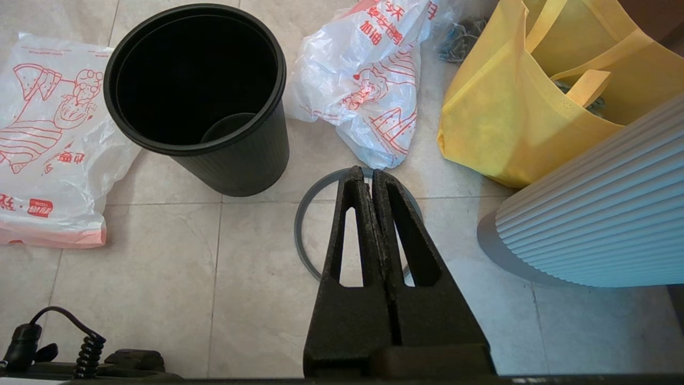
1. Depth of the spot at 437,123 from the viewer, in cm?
76.0cm, roughly.
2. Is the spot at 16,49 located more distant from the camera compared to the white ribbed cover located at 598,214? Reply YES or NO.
YES
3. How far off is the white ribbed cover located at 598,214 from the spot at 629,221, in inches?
Approximately 1.2in.
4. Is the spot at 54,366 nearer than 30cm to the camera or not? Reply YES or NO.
NO
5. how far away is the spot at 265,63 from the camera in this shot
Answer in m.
That's 0.581m.
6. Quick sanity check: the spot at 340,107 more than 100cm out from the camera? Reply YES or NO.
NO
